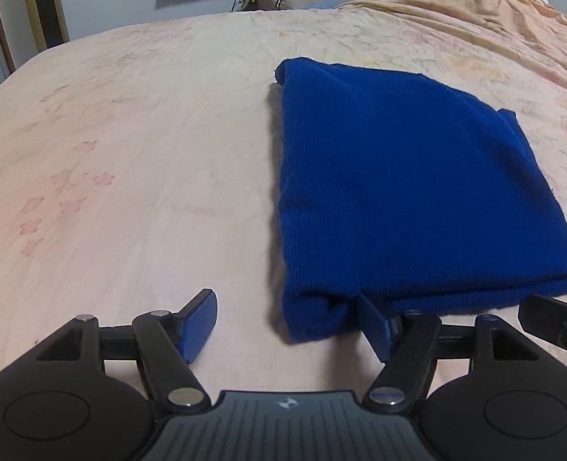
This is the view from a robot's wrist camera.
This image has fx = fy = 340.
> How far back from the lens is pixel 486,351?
Its depth is about 7.3 cm.
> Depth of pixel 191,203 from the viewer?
Close to 22.4 cm.
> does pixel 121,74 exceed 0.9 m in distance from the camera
no
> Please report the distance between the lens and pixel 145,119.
30.2 cm from the camera.
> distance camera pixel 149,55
It's about 43.7 cm away.
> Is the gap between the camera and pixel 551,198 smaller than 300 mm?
yes
